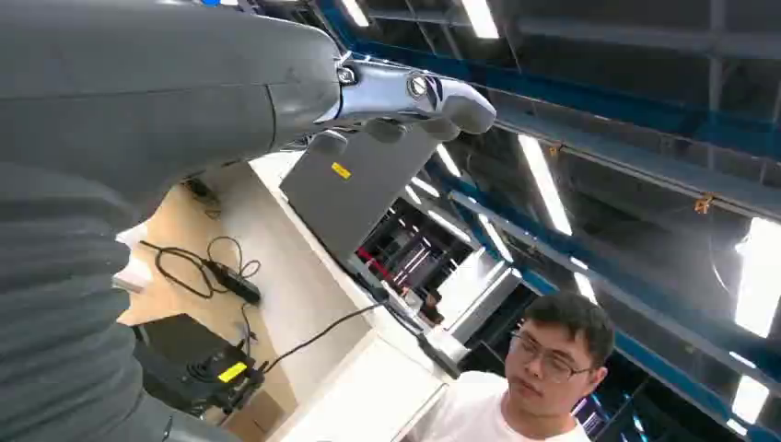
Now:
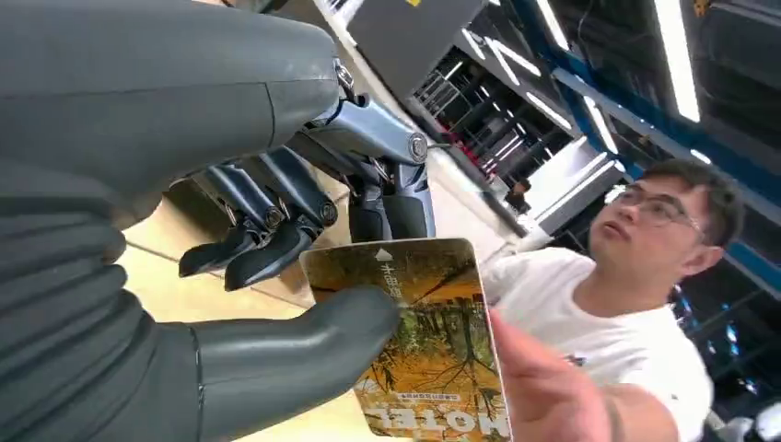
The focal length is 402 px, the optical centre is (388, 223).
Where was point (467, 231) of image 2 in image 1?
[408, 378]
